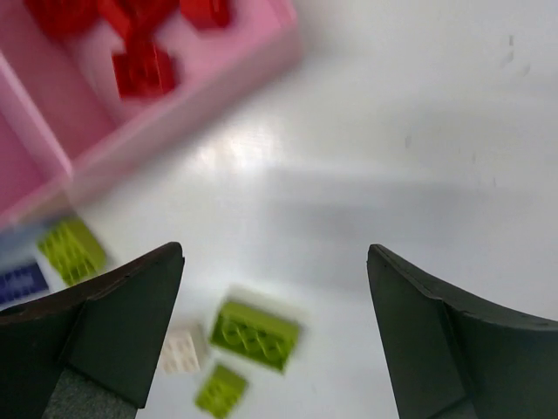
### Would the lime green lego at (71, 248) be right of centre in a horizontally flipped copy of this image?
yes

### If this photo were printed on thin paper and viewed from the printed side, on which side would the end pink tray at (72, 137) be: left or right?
left

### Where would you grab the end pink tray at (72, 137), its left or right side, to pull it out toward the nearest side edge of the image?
left

